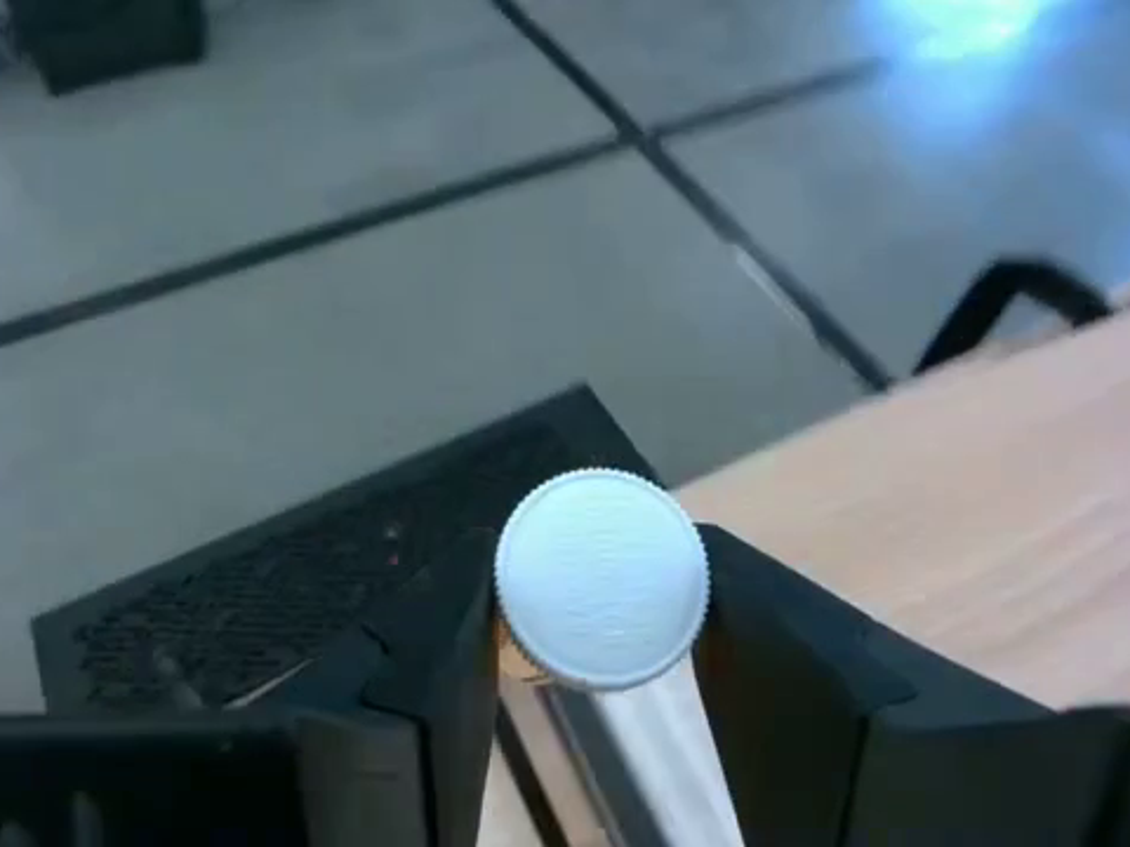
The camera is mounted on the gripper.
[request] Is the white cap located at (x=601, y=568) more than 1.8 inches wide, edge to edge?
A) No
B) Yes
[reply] A
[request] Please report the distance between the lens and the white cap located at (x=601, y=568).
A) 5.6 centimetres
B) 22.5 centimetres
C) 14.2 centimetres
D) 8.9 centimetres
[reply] D
